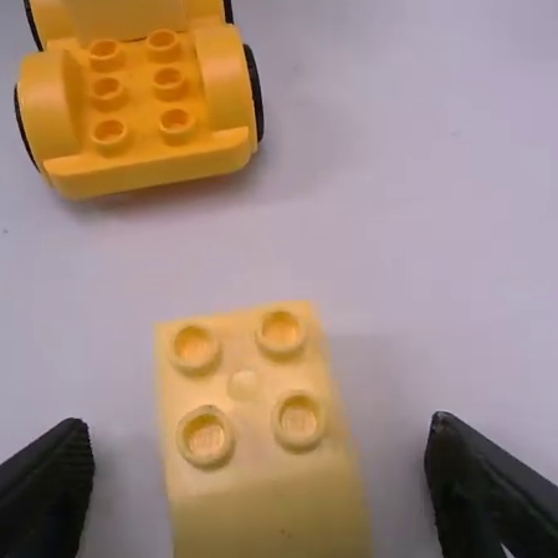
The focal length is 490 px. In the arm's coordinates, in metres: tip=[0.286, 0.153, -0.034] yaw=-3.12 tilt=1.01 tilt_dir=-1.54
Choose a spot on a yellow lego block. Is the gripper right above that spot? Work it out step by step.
Yellow lego block: pixel (261, 474)
Where the gripper would land: (257, 444)
Error right in the image ≈ 0.001 m
Error up in the image ≈ -0.008 m
Image right, in the arm's axes = (cos(yaw), sin(yaw)) = (cos(-3.12), sin(-3.12)) = (-1.000, -0.022)
Image up, in the arm's axes = (-sin(yaw), cos(yaw)) = (0.022, -1.000)
Move = error right · image right + error up · image up = 0.001 · (-1.000, -0.022) + (-0.008) · (0.022, -1.000) = (-0.001, 0.008) m
Target = tip + move = (0.286, 0.153) + (-0.001, 0.008) = (0.285, 0.161) m
Distance to move = √((-0.001)² + 0.008²) = 0.008 m
Lined up (within 0.02 m)? 0.008 < 0.02, so yes
